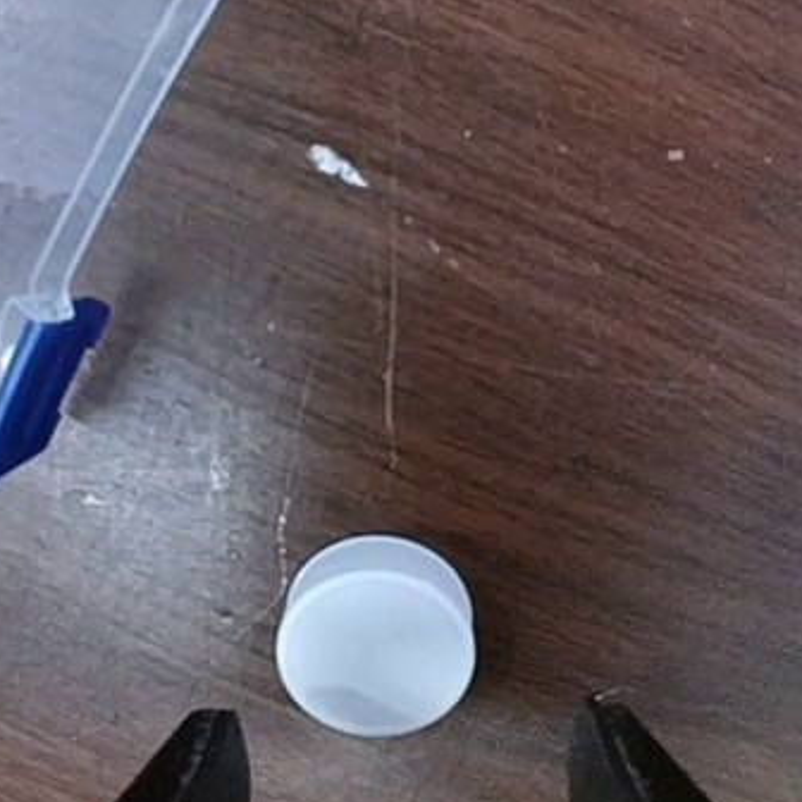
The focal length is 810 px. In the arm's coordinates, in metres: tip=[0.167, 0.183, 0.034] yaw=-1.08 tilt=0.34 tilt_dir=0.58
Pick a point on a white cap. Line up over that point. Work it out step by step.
White cap: pixel (373, 640)
Going straight down, the gripper lands at: (409, 688)
Error right in the image ≈ -0.005 m
Error up in the image ≈ 0.008 m
Image right, in the arm's axes = (cos(yaw), sin(yaw)) = (cos(-1.08), sin(-1.08)) = (0.471, -0.882)
Image up, in the arm's axes = (-sin(yaw), cos(yaw)) = (0.882, 0.471)
Move = error right × image right + error up × image up = -0.005 × (0.471, -0.882) + 0.008 × (0.882, 0.471) = (0.005, 0.008) m
Target = tip + move = (0.167, 0.183) + (0.005, 0.008) = (0.172, 0.191) m
Length of the move = √(0.005² + 0.008²) = 0.009 m
Lined up already (within 0.02 m)? 0.009 < 0.02, so yes
